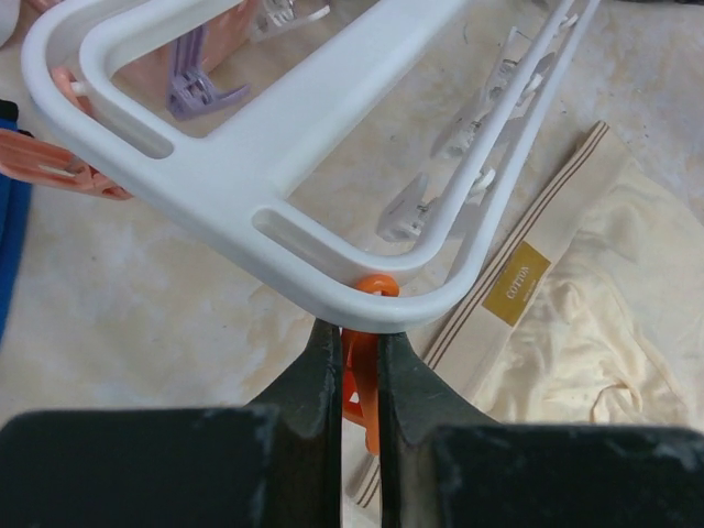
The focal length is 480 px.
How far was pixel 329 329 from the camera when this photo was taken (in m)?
0.123

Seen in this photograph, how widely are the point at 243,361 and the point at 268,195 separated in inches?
5.85

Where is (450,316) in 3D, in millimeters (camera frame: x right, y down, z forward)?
(60, 32, 288)

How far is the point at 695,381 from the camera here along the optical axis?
1.020 feet

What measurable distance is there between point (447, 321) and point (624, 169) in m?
0.186

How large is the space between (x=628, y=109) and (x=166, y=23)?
0.358 m

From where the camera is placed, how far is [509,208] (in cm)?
31.5

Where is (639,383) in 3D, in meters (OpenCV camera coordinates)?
(0.190, 0.079, 0.306)

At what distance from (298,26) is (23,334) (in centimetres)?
23.2

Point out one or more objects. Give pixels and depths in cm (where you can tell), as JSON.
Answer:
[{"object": "hanger", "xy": [254, 187]}, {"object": "orange clip", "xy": [356, 380], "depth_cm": 12.9}]

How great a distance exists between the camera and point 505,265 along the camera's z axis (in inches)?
11.89

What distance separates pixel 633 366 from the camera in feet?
1.009

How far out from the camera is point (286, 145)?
132mm

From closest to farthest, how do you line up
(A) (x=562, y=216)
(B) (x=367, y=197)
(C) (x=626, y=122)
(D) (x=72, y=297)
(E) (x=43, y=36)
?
1. (E) (x=43, y=36)
2. (D) (x=72, y=297)
3. (B) (x=367, y=197)
4. (A) (x=562, y=216)
5. (C) (x=626, y=122)

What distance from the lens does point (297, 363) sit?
0.103 meters

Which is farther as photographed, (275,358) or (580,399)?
(580,399)

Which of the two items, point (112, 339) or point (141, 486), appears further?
point (112, 339)

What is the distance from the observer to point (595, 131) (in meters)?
0.345
